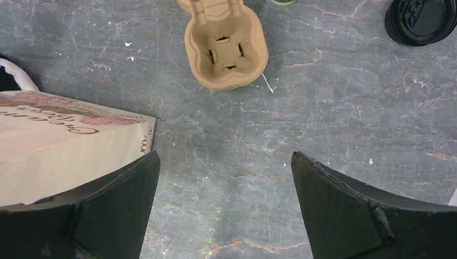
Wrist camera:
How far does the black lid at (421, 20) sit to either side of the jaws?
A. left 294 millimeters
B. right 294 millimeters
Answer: B.
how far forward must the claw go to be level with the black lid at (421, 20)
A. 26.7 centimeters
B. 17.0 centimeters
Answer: A.
